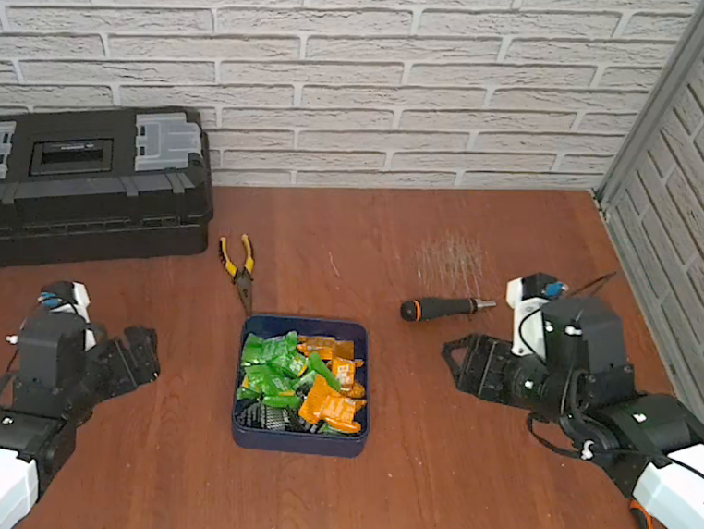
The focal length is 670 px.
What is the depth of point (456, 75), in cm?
109.0
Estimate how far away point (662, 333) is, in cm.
110.8
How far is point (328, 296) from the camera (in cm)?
108.6
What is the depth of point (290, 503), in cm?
87.5
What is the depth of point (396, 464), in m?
0.908
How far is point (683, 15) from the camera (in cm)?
100.1
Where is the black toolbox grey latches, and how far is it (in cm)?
(85, 186), 99.6 cm
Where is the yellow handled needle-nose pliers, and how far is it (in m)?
(243, 278), 1.092 m
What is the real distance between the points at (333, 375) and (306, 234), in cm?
29.8
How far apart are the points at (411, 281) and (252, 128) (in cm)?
37.9
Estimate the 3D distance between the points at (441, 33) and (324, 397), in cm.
57.8
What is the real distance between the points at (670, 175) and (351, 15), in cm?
58.8
